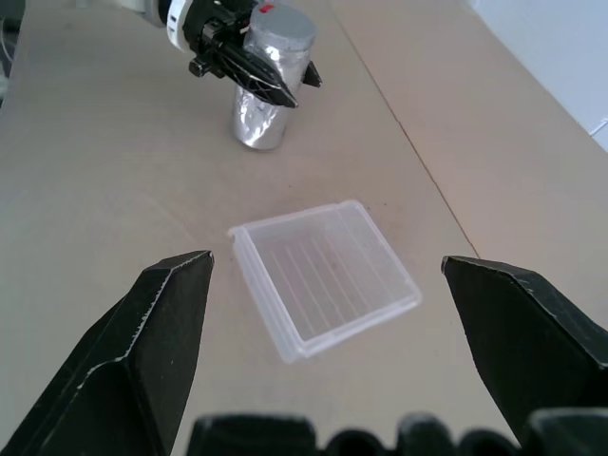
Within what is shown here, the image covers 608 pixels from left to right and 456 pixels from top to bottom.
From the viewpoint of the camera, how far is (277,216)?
318mm

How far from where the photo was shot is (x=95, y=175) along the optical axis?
11.20 inches

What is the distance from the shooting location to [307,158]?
372mm

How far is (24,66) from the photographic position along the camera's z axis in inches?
12.66

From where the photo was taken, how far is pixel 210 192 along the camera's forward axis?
0.309 m

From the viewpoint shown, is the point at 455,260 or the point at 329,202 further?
the point at 329,202

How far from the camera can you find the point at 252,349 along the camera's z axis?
0.244 metres

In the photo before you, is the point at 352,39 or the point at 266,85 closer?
the point at 266,85

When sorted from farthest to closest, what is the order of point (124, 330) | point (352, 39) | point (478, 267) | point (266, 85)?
point (352, 39) → point (266, 85) → point (478, 267) → point (124, 330)

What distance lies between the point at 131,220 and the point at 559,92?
699 millimetres

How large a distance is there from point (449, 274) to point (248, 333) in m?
0.178

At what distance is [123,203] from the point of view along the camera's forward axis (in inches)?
10.95

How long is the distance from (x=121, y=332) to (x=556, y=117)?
0.746m

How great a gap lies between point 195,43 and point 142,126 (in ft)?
0.282

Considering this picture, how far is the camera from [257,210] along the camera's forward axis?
0.314 m

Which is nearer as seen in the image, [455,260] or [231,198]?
[455,260]

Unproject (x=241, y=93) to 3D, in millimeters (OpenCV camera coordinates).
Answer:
(-49, -114, 314)

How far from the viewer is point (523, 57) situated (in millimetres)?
678

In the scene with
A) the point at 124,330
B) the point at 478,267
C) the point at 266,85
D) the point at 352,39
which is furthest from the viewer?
the point at 352,39

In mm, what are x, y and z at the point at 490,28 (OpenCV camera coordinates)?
(385, -407, 748)

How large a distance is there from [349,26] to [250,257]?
1.529 feet

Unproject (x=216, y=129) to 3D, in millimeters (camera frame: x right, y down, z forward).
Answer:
(-80, -94, 354)

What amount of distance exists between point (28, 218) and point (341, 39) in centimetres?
46.7
